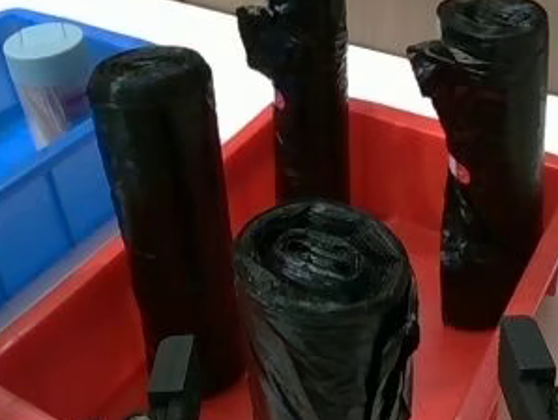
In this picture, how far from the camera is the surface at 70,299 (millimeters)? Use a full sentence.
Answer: From the viewpoint of this photo, the surface at 70,299 is 313 mm away.
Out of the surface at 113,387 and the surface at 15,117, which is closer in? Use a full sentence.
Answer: Of the surface at 15,117 and the surface at 113,387, the one nearer the lens is the surface at 113,387.
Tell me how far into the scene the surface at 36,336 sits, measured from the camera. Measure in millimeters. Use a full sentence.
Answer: The range from the camera to the surface at 36,336 is 303 mm.
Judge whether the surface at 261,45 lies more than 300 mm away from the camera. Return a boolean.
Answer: True
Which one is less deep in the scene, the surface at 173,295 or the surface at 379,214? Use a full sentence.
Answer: Of the surface at 173,295 and the surface at 379,214, the one in front from the camera's view is the surface at 173,295.
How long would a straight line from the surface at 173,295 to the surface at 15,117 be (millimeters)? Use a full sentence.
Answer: The segment joining the surface at 173,295 and the surface at 15,117 has a length of 299 mm.
